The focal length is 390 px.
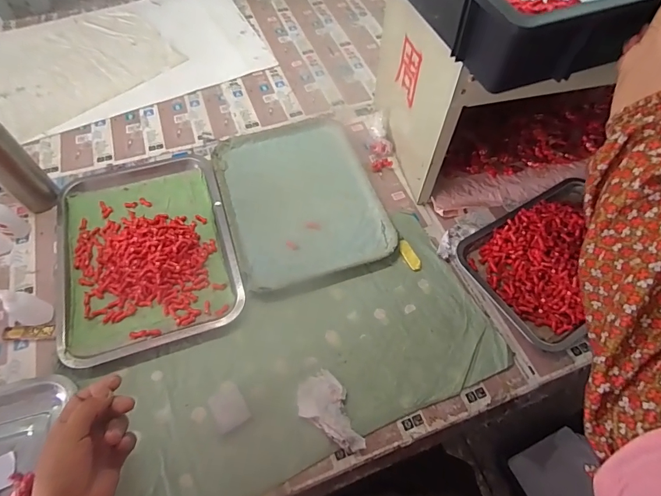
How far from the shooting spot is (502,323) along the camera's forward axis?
1.921ft

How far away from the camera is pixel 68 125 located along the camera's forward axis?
0.801 meters

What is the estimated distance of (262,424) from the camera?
505 millimetres

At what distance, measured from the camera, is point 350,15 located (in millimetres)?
1030

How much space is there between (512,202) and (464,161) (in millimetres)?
115

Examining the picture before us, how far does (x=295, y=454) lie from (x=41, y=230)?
564 mm

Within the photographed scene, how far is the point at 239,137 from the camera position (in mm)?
773

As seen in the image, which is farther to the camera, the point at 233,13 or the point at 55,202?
the point at 233,13

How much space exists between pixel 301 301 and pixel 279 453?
8.25 inches

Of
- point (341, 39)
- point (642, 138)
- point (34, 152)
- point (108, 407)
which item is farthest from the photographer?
point (341, 39)

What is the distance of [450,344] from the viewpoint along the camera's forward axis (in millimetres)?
566

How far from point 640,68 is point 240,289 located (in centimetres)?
53.4

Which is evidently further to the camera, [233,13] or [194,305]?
[233,13]

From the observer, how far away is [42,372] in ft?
1.766

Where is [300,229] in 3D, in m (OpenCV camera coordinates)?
(-0.052, -0.031, 0.676)

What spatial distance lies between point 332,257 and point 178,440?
13.39 inches

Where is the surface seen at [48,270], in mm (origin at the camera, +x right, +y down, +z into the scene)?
(-452, 37, 620)

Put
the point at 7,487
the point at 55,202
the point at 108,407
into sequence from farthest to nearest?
1. the point at 55,202
2. the point at 7,487
3. the point at 108,407

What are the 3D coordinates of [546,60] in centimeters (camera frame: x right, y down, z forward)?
(22.6, -19.6, 41.1)

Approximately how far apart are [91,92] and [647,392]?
1.051 meters

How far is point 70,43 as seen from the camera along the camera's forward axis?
944mm

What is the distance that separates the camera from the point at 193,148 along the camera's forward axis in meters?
0.777

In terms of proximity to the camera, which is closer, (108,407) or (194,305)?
(108,407)
